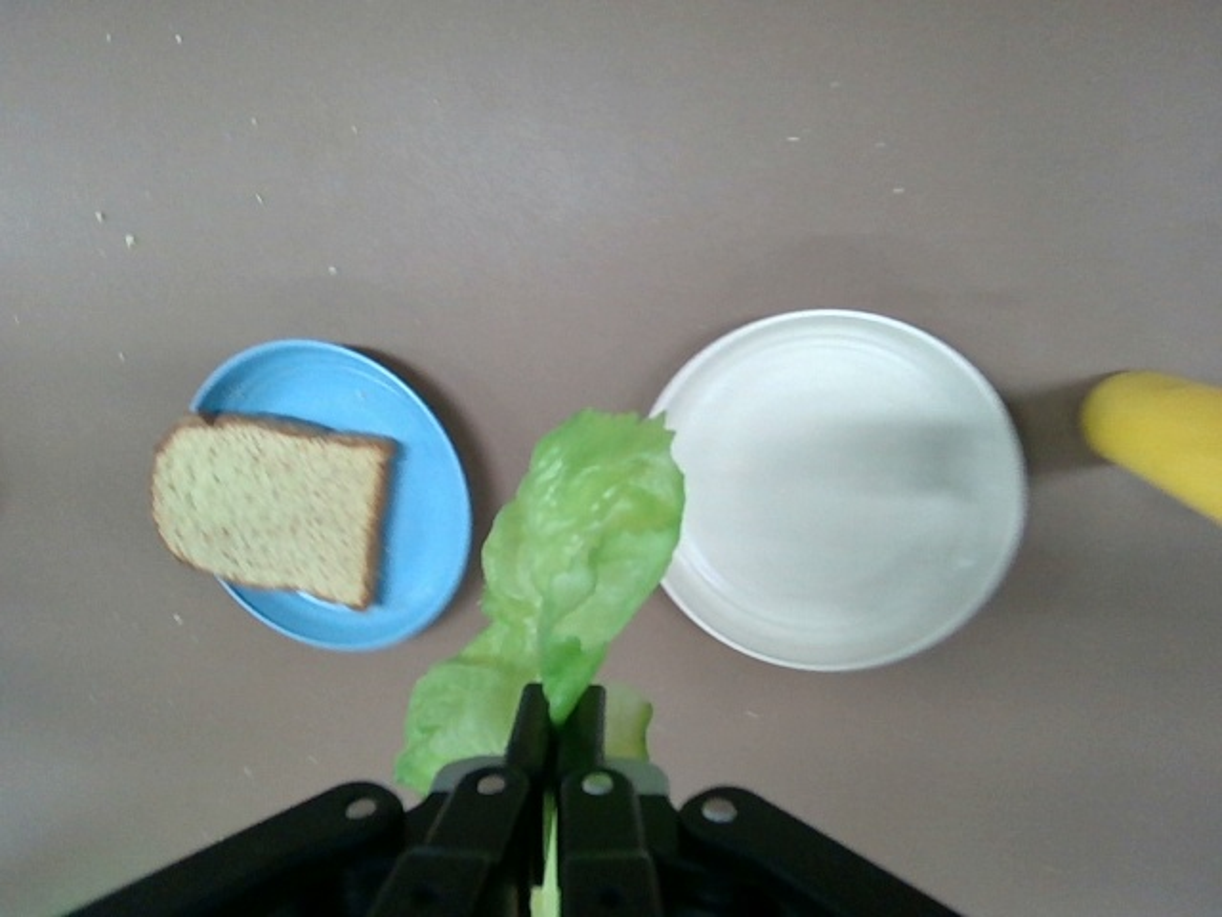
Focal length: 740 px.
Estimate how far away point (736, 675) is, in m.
0.456
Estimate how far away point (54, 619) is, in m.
0.561
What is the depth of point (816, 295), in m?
0.391
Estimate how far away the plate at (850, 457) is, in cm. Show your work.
True size ≈ 19.6 cm
Edges: (831, 309), (851, 668)
Size in pixels = sqrt((851 - 831)^2 + (668 - 309)^2) = 360 px
Distance = focal length * true size / size in pixels = 740 * 19.6 / 360 = 40.3 cm
